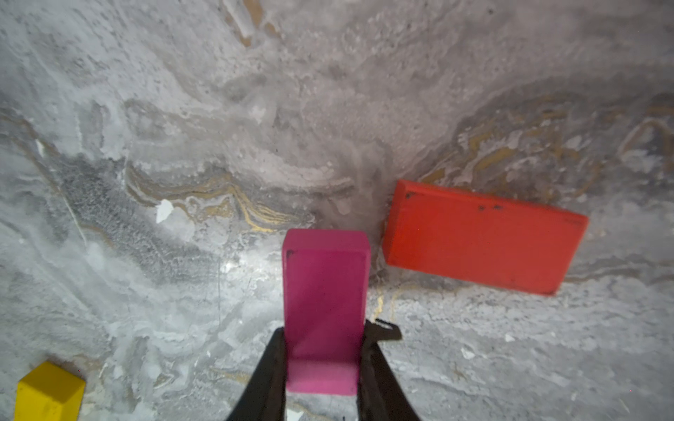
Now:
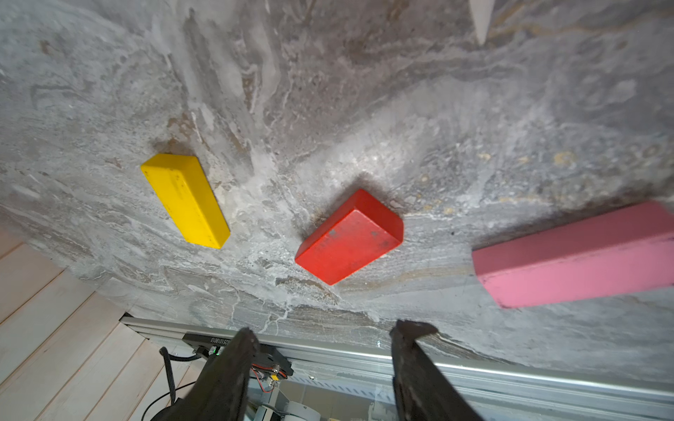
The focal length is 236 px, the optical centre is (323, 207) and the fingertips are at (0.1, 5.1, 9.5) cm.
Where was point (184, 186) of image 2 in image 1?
[56, 413]
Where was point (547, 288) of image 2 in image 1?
out of view
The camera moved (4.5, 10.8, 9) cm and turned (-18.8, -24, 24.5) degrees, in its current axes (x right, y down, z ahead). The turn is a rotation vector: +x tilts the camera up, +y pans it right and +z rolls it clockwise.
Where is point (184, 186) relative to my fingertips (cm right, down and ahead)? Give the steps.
Match in image 1: (56, 413)
Lens distortion: small, but non-square pixels can throw off triangulation
Depth by eye: about 12.6 cm
Right of the camera = (x - centre x) * depth / focal length = (184 - 323) * 12.6 / 236 = -7.4 cm
Down from the camera = (y - centre y) * depth / focal length = (186 - 207) * 12.6 / 236 = -1.1 cm
Offset = (right, down, depth) - fingertips = (-7.4, -1.1, 12.6) - (0.1, 5.1, 9.5) = (-7.5, -6.2, 3.1) cm
If I closed now, would that point be between the fingertips? no
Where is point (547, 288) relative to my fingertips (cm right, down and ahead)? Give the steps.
Match in image 1: out of view, so can't triangulate
Depth by eye: about 10.1 cm
Right of the camera: about 9.6 cm
Down from the camera: about 3.2 cm
Offset = (right, down, depth) - fingertips = (9.6, 3.2, 10.1) - (0.1, 5.1, 9.5) = (9.5, -1.9, 0.6) cm
If I closed now, would that point be between the fingertips? no
